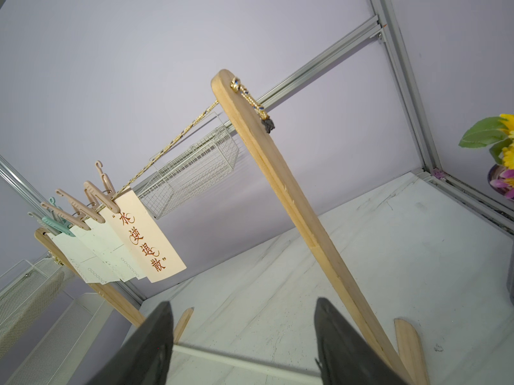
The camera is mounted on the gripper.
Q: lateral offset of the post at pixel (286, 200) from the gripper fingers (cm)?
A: 4.0cm right.
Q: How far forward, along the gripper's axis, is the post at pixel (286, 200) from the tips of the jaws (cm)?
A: 11.2cm.
